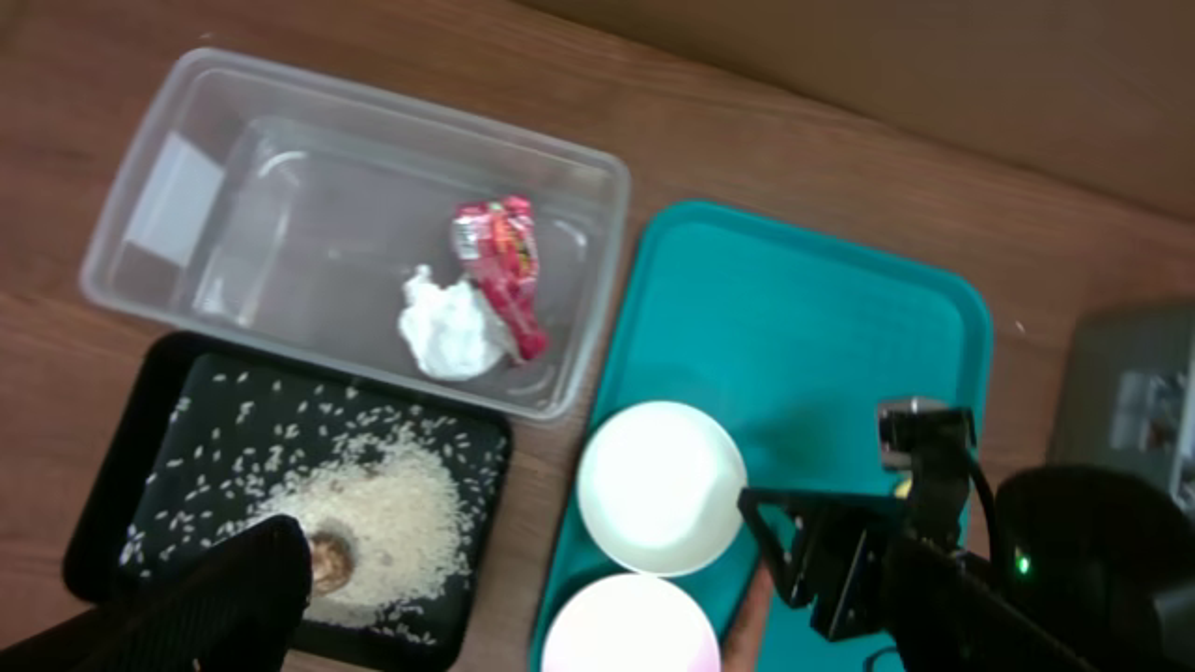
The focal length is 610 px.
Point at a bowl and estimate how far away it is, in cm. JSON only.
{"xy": [661, 476], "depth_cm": 45.5}
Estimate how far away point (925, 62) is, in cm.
47.0
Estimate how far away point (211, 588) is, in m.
0.07
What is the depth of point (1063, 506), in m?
0.23
